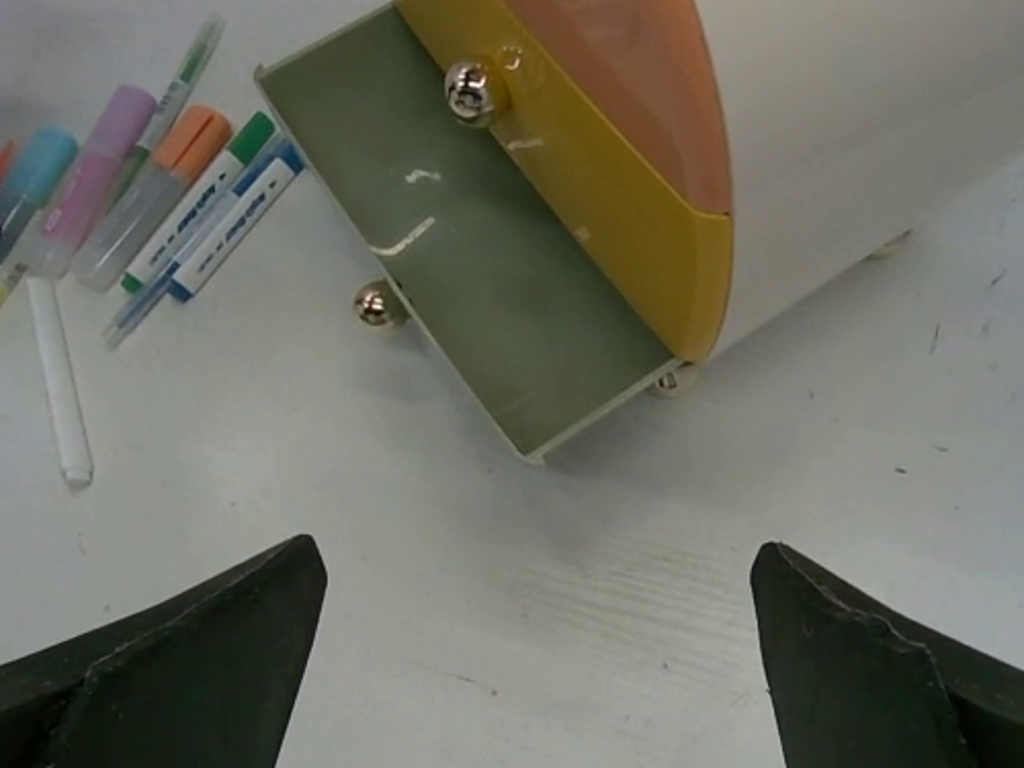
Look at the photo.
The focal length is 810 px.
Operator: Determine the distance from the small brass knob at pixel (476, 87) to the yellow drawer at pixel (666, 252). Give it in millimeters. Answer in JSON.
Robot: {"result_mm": 92}
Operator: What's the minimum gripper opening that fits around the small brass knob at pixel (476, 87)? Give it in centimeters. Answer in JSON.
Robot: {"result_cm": 2.1}
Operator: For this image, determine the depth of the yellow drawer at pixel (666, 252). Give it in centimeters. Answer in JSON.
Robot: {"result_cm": 23.4}
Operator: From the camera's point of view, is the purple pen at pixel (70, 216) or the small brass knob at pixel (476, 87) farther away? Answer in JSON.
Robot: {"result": "purple pen"}
